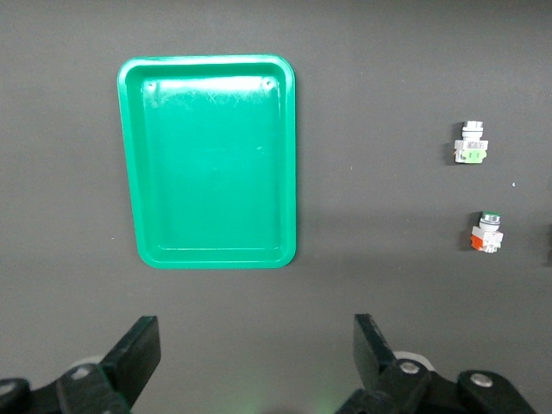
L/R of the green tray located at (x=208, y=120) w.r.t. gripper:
Left
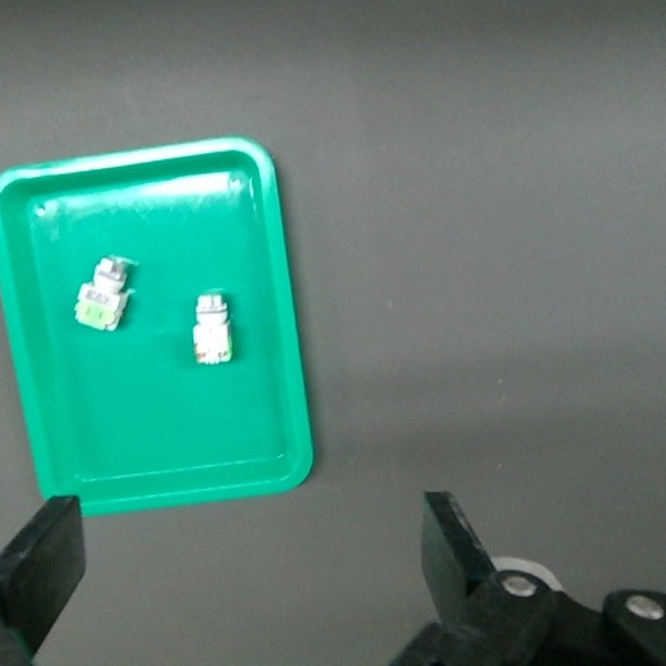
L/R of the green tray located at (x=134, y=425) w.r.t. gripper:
Left
